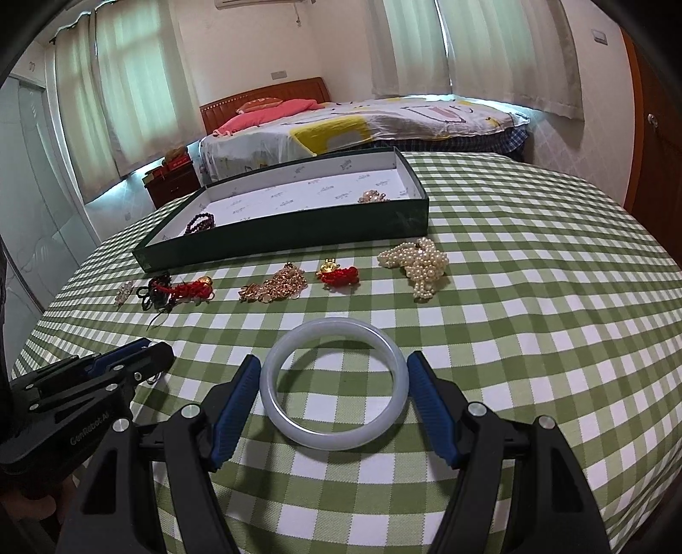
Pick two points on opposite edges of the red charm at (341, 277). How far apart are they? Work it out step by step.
Physical span ≈ 2.6 cm
Opposite edges: (321, 281), (358, 274)
Span in the image = √((358 − 321)² + (281 − 274)²) = 38 px
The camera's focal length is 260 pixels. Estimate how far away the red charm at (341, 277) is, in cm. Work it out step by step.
Depth = focal length × physical span / span in the image = 260 × 2.6 / 38 = 17.8 cm
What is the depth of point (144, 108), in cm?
142.8
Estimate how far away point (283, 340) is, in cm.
12.8
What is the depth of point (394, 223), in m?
0.203
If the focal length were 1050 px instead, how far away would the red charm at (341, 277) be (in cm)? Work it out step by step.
Depth = focal length × physical span / span in the image = 1050 × 2.6 / 38 = 71.8 cm
